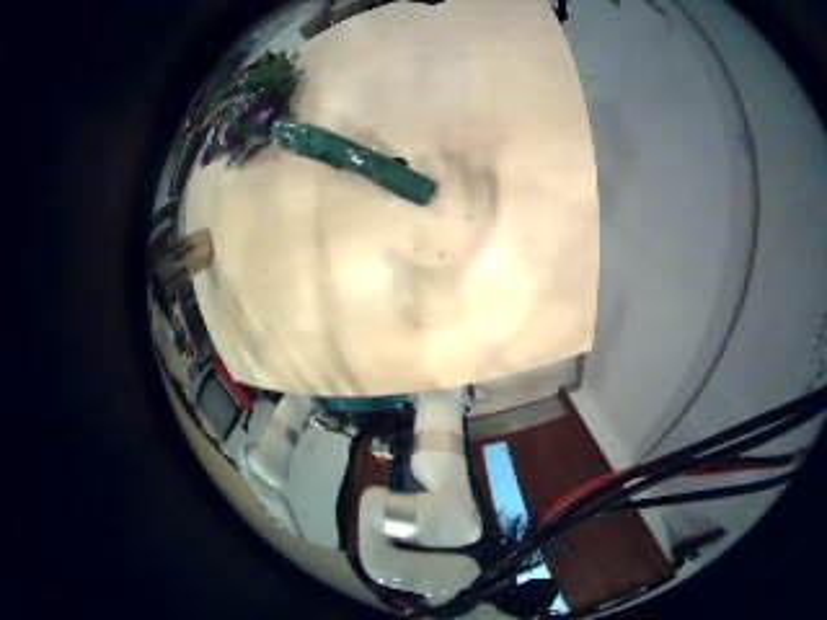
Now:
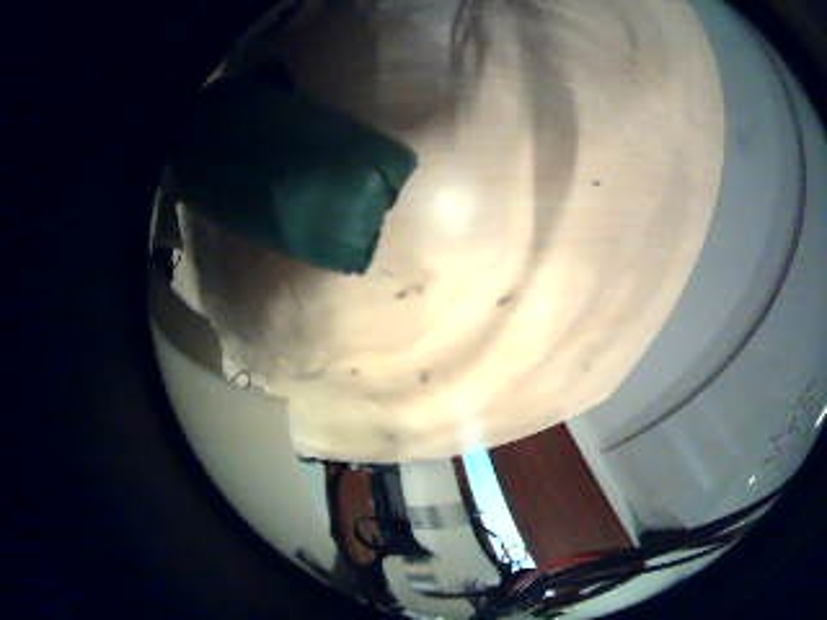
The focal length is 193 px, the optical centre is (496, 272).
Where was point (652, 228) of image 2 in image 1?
[518, 196]
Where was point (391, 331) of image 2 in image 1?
[434, 228]
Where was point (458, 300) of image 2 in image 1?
[452, 218]
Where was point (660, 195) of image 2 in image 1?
[516, 183]
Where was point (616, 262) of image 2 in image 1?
[503, 208]
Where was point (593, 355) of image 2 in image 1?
[520, 261]
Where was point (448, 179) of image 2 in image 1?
[448, 190]
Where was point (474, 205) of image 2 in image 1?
[454, 195]
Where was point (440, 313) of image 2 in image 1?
[447, 222]
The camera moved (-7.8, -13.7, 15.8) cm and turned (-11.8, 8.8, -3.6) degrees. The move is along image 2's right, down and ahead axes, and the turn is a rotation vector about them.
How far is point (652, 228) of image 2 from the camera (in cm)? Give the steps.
Match in image 1: (518, 196)
Lens distortion: too large to triangulate
Depth by eye: about 8.0 cm
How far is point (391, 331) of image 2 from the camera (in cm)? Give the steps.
Match in image 1: (434, 228)
Lens distortion: too large to triangulate
Depth by eye: about 6.3 cm
